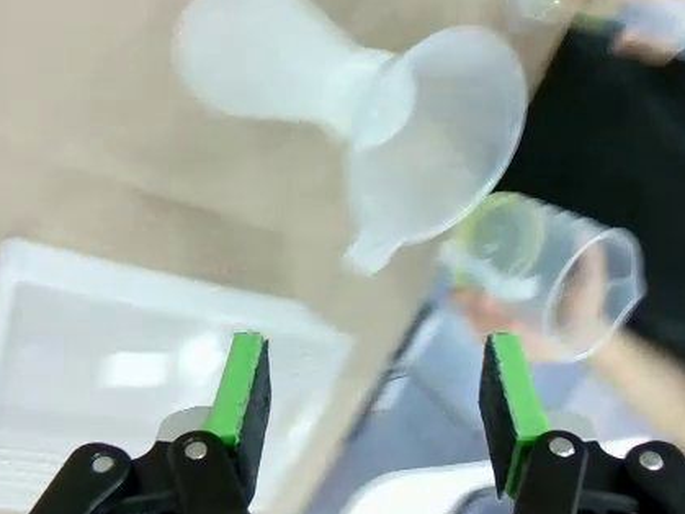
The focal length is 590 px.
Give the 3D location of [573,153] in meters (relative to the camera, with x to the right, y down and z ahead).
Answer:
(0.242, -0.107, 0.582)

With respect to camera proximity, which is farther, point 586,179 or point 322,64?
point 586,179

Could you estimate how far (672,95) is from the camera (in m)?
0.507

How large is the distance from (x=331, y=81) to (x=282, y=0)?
6.12 inches

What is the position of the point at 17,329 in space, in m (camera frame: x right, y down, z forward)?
(-0.248, 0.059, 0.404)

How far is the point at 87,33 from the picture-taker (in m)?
0.339

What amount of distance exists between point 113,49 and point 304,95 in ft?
0.506

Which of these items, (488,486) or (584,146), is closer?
(584,146)

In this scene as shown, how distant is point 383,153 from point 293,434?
1.068 ft

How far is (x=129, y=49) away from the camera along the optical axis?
0.360 meters

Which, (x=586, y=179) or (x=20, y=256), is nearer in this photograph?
(x=20, y=256)

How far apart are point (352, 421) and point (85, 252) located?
0.391 metres

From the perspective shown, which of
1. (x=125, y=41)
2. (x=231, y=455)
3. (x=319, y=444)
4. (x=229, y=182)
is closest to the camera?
(x=231, y=455)

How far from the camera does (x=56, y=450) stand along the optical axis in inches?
18.63

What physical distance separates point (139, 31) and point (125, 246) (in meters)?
0.159

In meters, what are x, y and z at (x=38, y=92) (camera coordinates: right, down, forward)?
(-0.198, -0.103, 0.338)

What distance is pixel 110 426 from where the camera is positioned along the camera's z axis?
1.625 feet

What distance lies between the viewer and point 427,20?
1.571 ft

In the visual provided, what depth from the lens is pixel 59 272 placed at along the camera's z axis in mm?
357

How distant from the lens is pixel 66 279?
354 millimetres

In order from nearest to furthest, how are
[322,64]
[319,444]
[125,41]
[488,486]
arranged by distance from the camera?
[322,64] < [125,41] < [319,444] < [488,486]

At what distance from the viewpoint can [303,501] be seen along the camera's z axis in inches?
27.97

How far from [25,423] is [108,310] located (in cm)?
13.3
